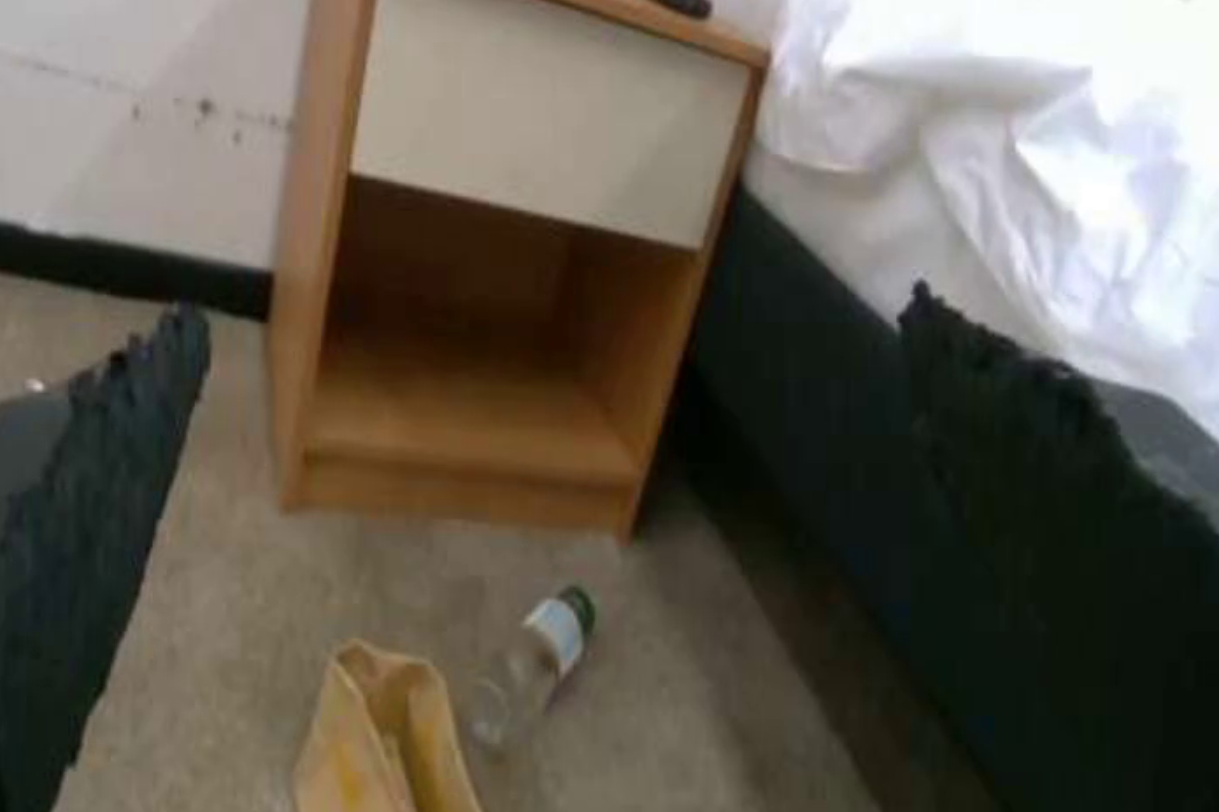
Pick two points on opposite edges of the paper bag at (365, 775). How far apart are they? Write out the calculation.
Physical size: about 13.1 cm
Opposite edges: (293, 793), (461, 753)
Size in pixels = sqrt((461 - 293)^2 + (793 - 753)^2) = 173 px
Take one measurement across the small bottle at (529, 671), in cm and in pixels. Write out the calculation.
Physical size: about 16.3 cm
Opposite edges: (475, 738), (589, 598)
Size in pixels = sqrt((589 - 475)^2 + (738 - 598)^2) = 181 px
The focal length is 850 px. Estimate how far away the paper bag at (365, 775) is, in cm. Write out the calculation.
Depth = focal length * physical size / size in pixels = 850 * 13.1 / 173 = 64.4 cm
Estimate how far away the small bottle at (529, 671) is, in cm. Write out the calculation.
Depth = focal length * physical size / size in pixels = 850 * 16.3 / 181 = 76.5 cm
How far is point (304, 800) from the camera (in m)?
0.64
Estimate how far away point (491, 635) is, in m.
0.83
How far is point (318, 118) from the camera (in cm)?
86.2
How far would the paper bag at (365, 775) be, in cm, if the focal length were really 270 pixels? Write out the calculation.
Depth = focal length * physical size / size in pixels = 270 * 13.1 / 173 = 20.4 cm
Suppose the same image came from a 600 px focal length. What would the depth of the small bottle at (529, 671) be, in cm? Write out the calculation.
Depth = focal length * physical size / size in pixels = 600 * 16.3 / 181 = 54.0 cm
